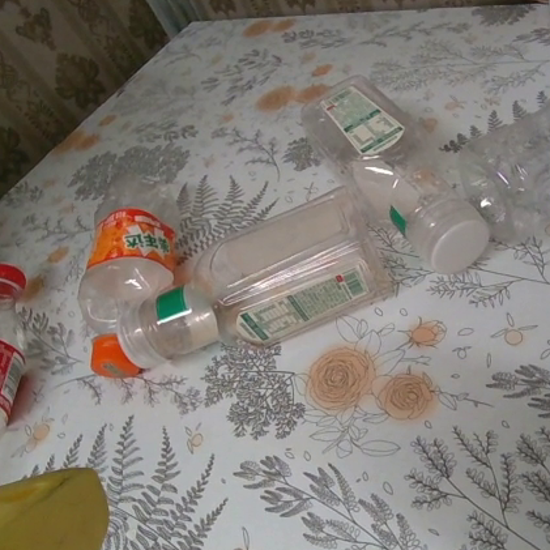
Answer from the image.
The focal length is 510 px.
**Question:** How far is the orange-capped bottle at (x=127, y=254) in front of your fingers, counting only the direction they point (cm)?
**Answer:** ~25.3 centimeters

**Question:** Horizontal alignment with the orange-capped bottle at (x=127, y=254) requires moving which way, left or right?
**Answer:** left

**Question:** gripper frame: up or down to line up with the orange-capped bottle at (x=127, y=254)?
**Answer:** down

